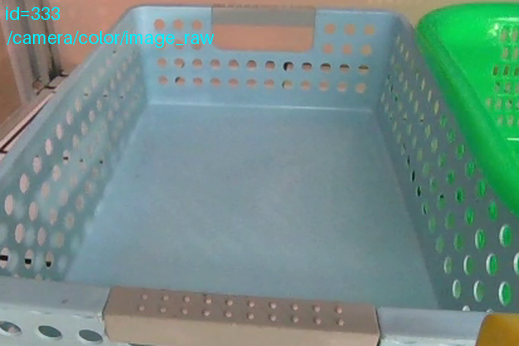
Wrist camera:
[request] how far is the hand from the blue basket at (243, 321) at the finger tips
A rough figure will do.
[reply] The distance separating the blue basket at (243, 321) from the fingertips is 5 centimeters.
